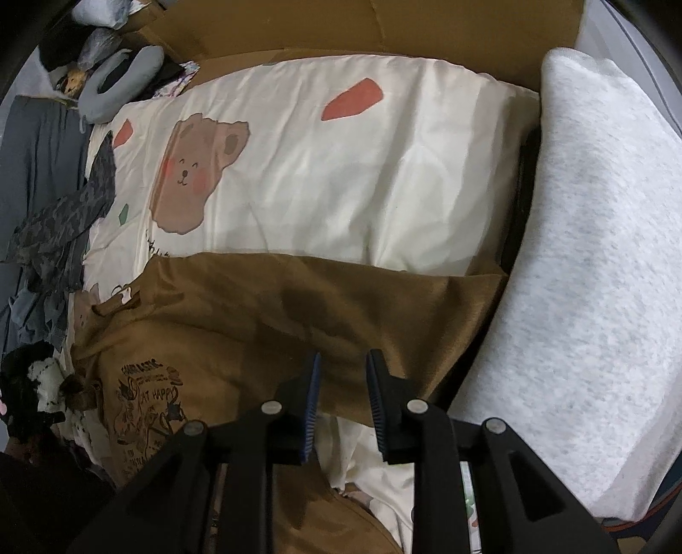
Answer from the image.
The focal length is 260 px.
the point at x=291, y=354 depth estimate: 21.4 centimeters
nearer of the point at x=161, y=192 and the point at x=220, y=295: the point at x=220, y=295
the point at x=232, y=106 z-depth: 30.4 centimeters
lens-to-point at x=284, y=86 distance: 28.5 centimeters
